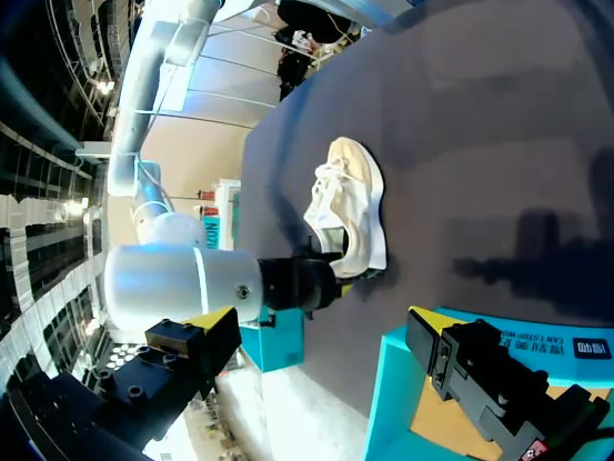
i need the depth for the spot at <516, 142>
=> 21.0 cm.
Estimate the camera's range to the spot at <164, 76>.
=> 139.9 cm.
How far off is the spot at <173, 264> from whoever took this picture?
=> 21.9 cm.
